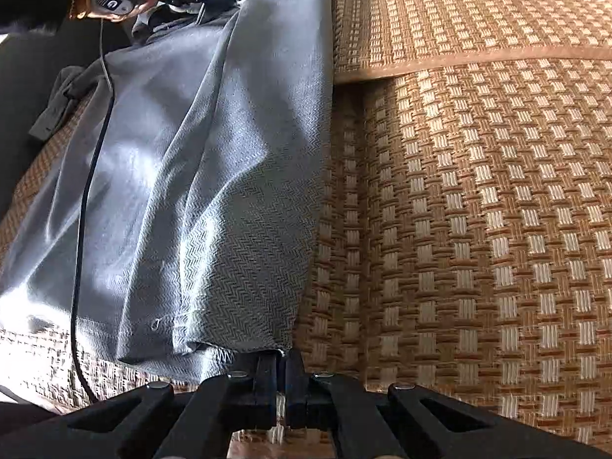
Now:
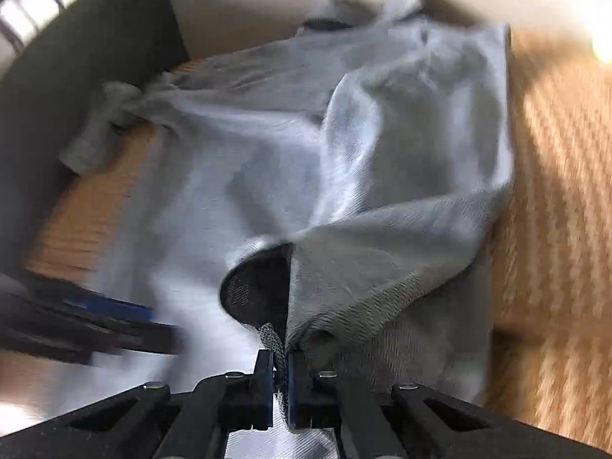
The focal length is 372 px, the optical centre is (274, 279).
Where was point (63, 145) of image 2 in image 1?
[32, 124]
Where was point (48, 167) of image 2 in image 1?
[18, 140]
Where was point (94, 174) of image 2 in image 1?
[53, 134]
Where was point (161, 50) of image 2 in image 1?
[105, 41]
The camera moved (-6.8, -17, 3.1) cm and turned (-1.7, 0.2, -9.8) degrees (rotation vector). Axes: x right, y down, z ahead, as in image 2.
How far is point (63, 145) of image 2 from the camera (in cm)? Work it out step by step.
Match in image 1: (32, 124)
Lens distortion: too large to triangulate
Depth by eye ≈ 48.9 cm
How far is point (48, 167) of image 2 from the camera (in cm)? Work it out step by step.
Match in image 1: (18, 140)
Lens distortion: too large to triangulate
Depth by eye ≈ 47.5 cm
